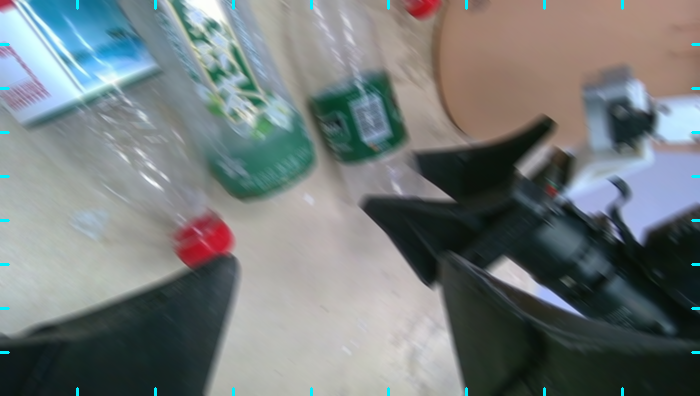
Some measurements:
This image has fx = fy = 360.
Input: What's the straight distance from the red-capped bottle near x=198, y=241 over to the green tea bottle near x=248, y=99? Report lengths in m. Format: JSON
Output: {"answer_m": 0.084}
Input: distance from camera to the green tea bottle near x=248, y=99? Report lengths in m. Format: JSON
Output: {"answer_m": 0.191}
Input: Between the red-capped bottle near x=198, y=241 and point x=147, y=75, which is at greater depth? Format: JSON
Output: {"answer": "red-capped bottle near x=198, y=241"}
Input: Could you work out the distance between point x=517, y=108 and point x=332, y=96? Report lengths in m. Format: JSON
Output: {"answer_m": 0.203}
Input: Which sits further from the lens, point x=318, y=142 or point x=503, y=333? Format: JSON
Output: {"answer": "point x=318, y=142"}
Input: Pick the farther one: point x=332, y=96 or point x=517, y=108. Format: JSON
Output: {"answer": "point x=517, y=108"}
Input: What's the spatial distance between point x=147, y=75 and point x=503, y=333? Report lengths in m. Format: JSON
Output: {"answer_m": 0.178}
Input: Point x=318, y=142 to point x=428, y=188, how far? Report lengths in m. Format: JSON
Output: {"answer_m": 0.148}
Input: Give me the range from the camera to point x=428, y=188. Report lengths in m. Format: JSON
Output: {"answer_m": 0.391}
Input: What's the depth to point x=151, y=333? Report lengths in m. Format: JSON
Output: {"answer_m": 0.085}
